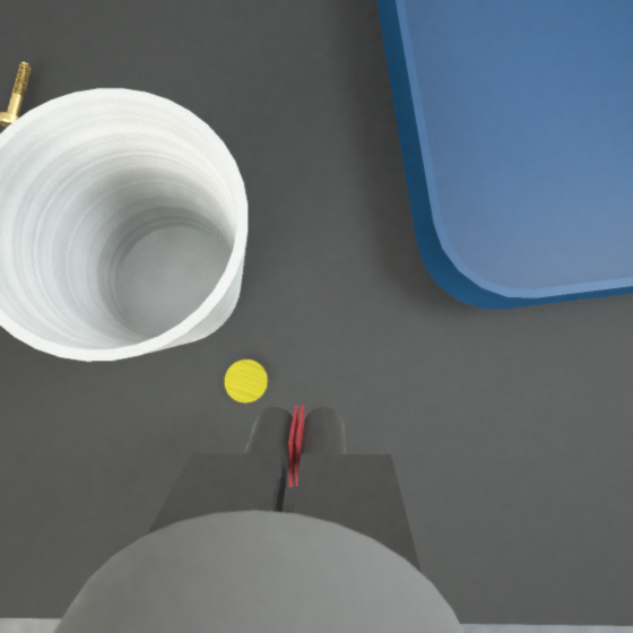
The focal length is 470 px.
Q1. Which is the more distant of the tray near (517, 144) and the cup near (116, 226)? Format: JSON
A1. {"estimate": "tray"}

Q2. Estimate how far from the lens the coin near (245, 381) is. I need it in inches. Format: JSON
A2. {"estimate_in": 8.2}

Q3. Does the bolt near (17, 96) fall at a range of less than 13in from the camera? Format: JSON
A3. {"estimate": true}

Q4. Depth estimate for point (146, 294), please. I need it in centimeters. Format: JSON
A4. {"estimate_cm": 21.0}

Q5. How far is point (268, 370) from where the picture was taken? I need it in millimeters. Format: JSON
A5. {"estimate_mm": 212}

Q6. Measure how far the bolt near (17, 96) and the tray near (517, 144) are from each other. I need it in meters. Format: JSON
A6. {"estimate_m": 0.238}

